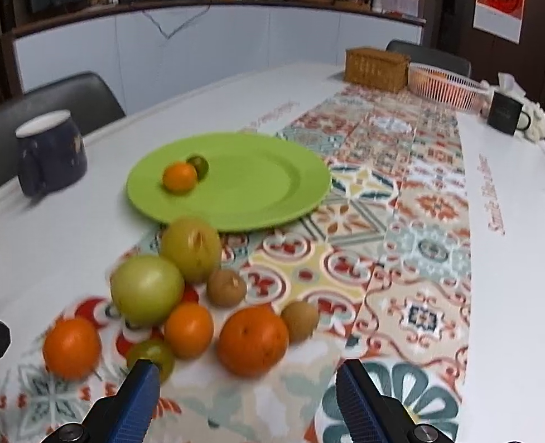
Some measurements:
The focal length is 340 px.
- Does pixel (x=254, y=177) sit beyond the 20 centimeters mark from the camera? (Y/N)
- Y
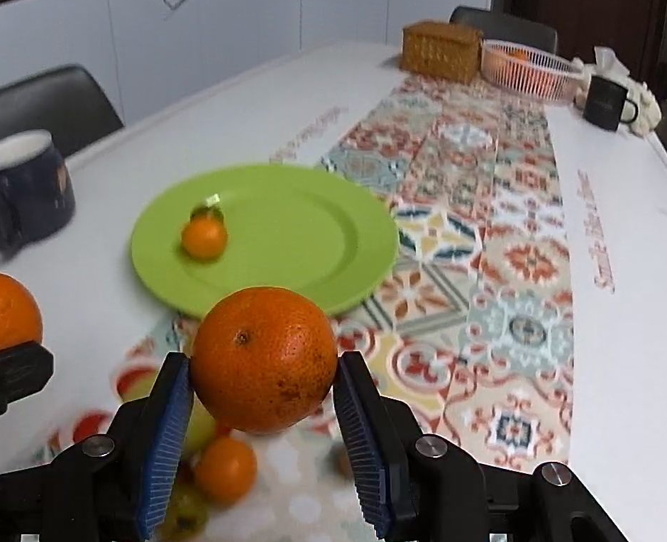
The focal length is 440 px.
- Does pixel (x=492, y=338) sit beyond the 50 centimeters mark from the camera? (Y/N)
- N
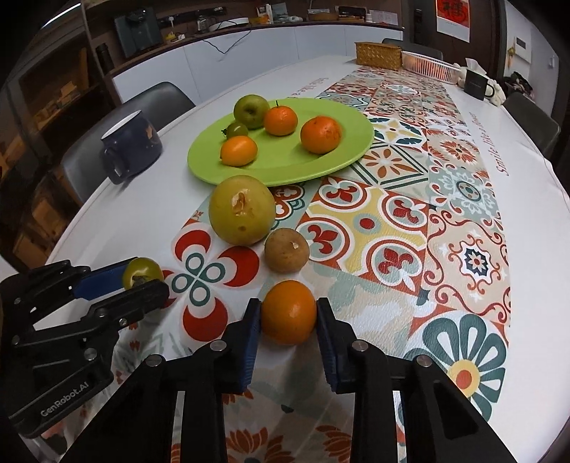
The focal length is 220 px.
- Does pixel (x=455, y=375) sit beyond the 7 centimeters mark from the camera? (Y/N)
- Y
